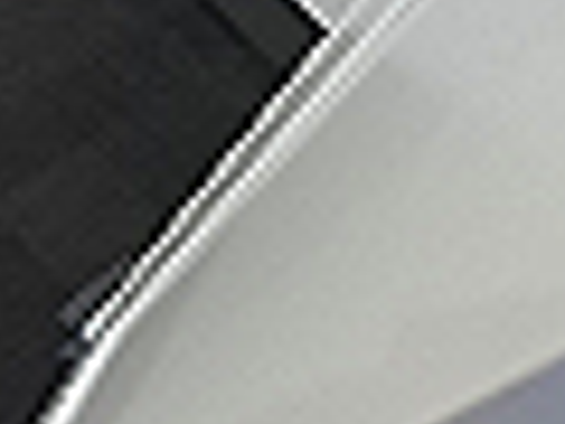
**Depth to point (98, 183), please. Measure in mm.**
Roughly 906 mm

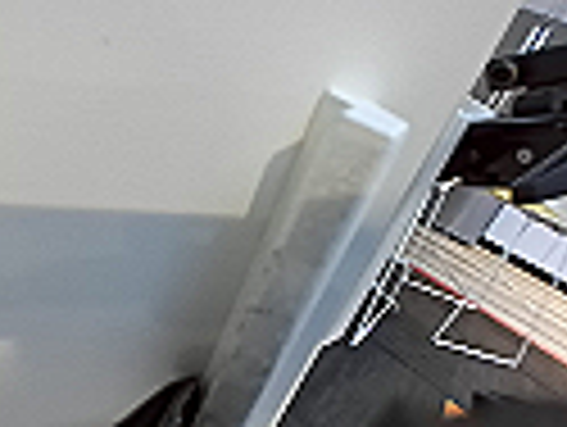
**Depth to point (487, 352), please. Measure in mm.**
Roughly 2147 mm

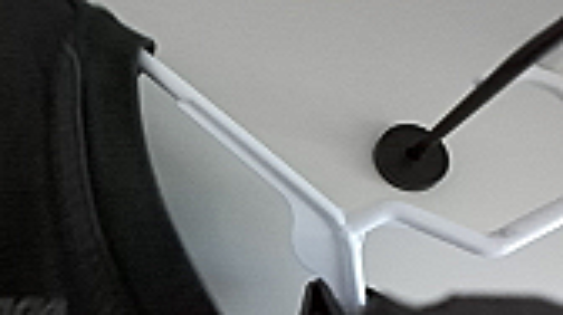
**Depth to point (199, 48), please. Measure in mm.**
Roughly 199 mm

